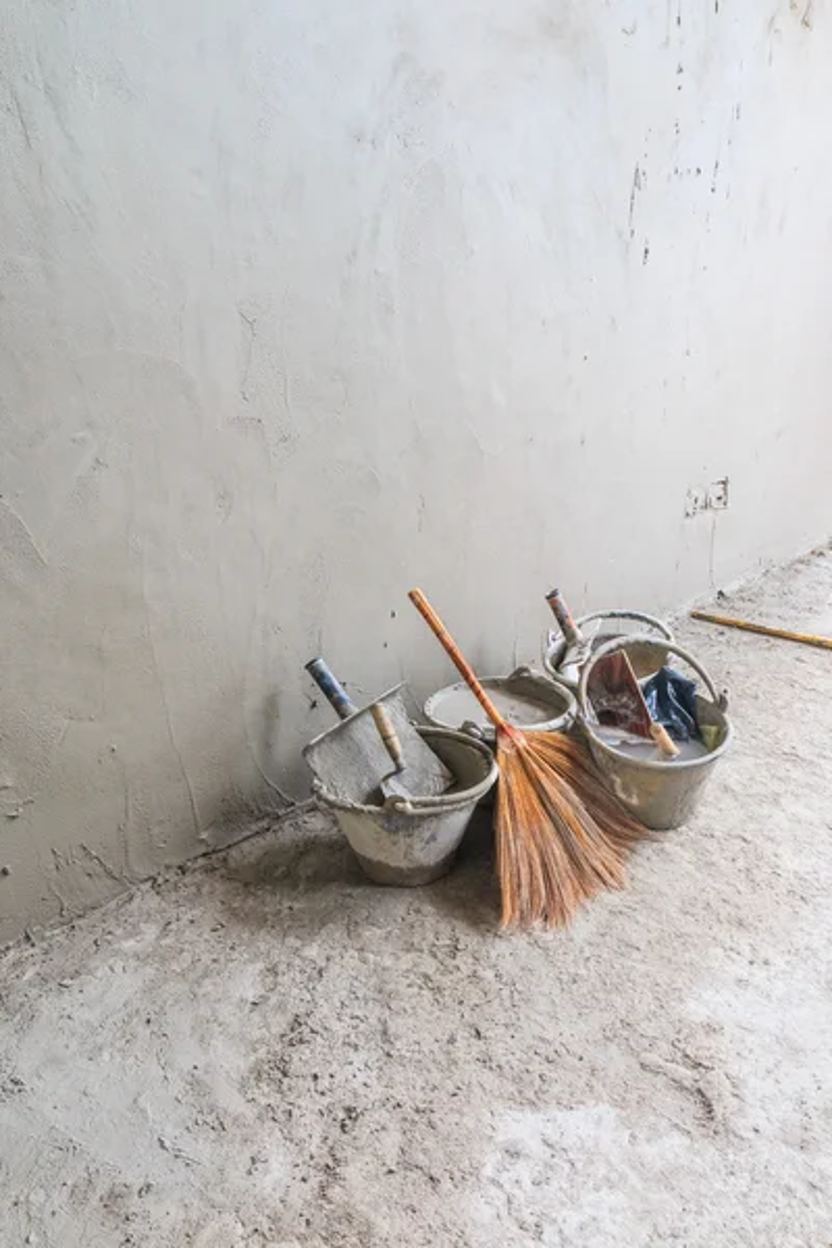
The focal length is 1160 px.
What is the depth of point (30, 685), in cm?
187.5
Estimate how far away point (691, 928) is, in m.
1.976
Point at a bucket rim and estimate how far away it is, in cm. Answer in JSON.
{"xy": [425, 801], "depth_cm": 195.4}
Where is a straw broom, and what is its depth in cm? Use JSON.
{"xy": [546, 814], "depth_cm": 207.1}
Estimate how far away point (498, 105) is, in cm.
229.6
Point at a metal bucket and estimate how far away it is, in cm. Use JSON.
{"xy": [658, 778], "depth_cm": 214.2}
